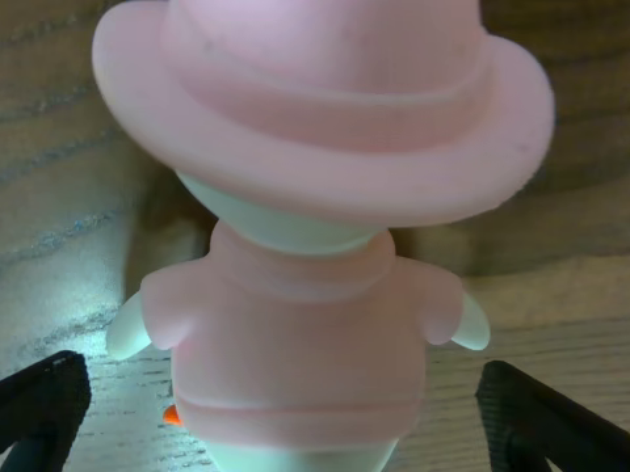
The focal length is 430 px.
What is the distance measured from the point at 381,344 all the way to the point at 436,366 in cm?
5.1

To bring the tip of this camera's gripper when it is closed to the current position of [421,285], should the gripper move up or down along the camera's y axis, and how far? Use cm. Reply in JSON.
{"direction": "up", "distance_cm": 2.4}

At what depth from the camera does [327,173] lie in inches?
2.42

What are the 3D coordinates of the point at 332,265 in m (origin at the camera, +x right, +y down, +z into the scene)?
(0.003, 0.006, 0.081)

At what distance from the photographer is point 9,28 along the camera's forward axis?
0.281 ft

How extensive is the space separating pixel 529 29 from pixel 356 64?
0.06 metres

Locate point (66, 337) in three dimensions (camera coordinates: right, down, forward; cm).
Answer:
(-6.7, 2.7, 10.9)

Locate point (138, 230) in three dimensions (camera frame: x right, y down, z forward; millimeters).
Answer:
(-44, -1, 102)

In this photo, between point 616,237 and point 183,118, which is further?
point 616,237

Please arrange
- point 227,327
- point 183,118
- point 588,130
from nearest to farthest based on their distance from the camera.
point 183,118
point 227,327
point 588,130

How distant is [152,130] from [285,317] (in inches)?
1.63

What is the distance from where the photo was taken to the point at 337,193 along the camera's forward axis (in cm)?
6.1

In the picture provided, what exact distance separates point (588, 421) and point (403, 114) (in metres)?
0.06

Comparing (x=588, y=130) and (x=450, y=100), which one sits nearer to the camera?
(x=450, y=100)

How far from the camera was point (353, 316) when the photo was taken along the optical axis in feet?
0.27

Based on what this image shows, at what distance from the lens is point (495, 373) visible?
0.304 feet

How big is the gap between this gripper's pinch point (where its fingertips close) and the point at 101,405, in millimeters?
59

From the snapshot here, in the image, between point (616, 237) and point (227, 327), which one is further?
point (616, 237)

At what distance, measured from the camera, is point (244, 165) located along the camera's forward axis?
60mm

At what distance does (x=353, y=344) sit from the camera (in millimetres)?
82

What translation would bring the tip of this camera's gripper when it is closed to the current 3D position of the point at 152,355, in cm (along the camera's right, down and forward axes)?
(-3.6, -0.2, 1.9)

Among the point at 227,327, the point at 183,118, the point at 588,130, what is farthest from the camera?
the point at 588,130

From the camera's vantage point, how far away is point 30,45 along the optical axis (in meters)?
0.09

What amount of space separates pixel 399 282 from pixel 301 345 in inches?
0.97

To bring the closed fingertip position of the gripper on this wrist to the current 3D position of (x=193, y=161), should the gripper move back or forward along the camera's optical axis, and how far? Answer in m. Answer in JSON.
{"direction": "back", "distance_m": 0.035}

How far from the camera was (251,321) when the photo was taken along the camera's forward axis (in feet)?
0.26
